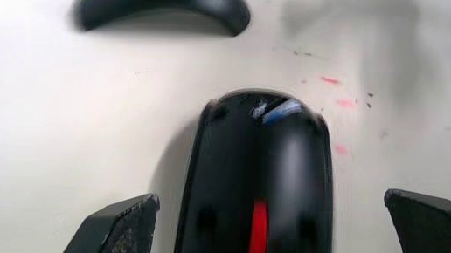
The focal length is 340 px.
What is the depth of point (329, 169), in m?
0.151
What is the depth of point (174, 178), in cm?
15.8
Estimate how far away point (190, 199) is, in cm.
13.7
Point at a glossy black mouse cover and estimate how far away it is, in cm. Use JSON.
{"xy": [254, 225], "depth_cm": 12.0}
